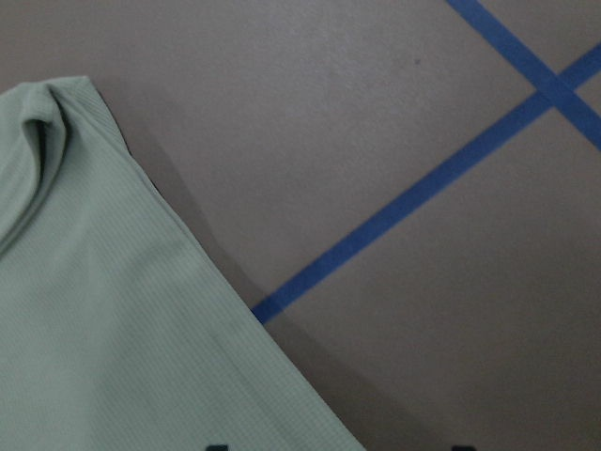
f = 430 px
the point at <404, 368> depth (from camera) = 7 inches.
estimated depth of the point at <285, 147> = 9 inches.
the point at <365, 396> distance from lens = 8 inches.
sensor-to-point at <426, 54> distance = 8 inches.
the point at <238, 72> z-depth = 9 inches.
distance from the point at <404, 368> to the point at <238, 72> = 7 inches.
